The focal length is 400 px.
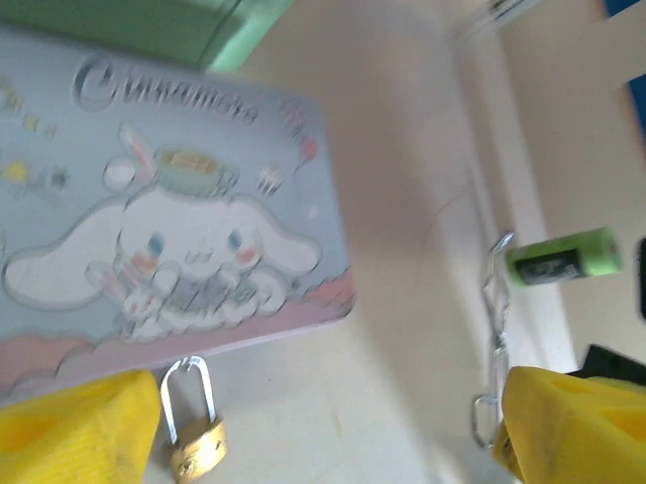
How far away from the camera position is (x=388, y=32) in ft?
1.47

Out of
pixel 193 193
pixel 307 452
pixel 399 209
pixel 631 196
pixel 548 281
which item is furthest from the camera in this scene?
pixel 631 196

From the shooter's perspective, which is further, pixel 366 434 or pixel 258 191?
pixel 366 434

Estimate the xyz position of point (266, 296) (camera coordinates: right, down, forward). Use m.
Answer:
(-0.026, 0.027, 0.184)

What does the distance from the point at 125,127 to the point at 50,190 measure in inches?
1.52

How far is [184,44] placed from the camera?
0.800ft

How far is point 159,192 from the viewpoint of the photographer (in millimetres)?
164

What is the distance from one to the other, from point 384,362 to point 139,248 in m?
0.23

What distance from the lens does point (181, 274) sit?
6.38 inches

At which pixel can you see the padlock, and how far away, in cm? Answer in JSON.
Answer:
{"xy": [195, 436], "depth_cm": 20.1}

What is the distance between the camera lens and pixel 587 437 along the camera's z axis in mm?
62

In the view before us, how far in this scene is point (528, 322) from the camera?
487 millimetres

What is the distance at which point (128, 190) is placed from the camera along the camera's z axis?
0.513ft

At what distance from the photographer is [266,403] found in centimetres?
25.1

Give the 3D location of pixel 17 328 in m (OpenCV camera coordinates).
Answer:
(-0.097, 0.028, 0.125)

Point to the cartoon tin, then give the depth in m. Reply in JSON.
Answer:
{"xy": [162, 222], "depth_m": 0.162}

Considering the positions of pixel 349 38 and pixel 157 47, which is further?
pixel 349 38

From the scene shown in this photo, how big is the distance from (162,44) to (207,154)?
4.27 inches

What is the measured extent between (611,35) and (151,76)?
72.4 cm
